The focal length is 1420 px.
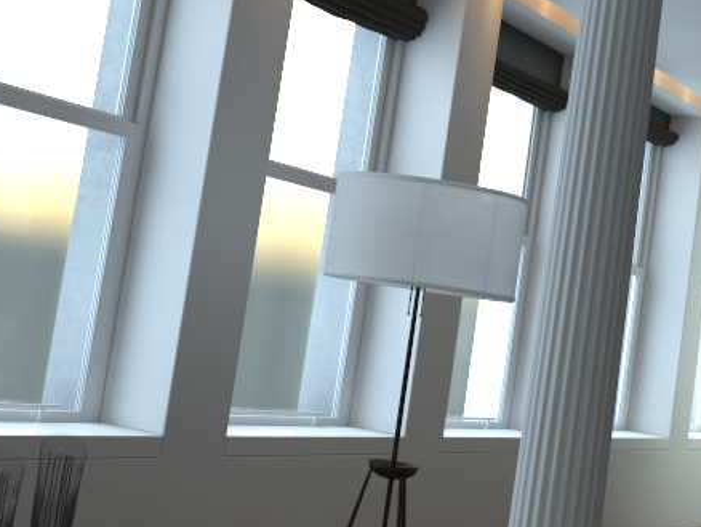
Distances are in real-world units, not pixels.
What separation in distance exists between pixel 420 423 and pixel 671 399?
12.1 ft

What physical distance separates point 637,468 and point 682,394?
889 mm

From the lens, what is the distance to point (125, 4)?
217 inches

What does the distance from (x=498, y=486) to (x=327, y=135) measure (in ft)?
7.67

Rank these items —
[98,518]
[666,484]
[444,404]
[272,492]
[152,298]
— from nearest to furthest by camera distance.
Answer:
1. [98,518]
2. [152,298]
3. [272,492]
4. [444,404]
5. [666,484]

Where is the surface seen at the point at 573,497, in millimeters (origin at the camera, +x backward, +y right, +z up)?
(-2737, 424, -441)

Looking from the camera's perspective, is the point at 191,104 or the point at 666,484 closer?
the point at 191,104

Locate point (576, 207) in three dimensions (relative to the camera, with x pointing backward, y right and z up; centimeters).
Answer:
(-277, 44, 11)

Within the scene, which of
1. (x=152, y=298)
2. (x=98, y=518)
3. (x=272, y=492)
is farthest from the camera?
(x=272, y=492)

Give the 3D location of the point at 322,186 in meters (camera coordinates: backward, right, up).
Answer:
(-6.74, -0.13, 0.37)

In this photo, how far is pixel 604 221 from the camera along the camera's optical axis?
2.76 m

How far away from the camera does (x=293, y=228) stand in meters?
6.59

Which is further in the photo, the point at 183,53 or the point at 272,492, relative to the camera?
the point at 272,492

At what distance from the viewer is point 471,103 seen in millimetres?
7209

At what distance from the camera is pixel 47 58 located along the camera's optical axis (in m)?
5.20

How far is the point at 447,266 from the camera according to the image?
4.80 m

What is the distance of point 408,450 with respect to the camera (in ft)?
23.1

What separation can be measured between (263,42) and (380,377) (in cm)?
209

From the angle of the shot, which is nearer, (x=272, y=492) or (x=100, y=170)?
(x=100, y=170)

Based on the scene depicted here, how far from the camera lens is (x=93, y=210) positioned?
545cm

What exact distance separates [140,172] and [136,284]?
0.45m

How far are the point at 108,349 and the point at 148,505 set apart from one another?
629mm

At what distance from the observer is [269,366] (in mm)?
6551
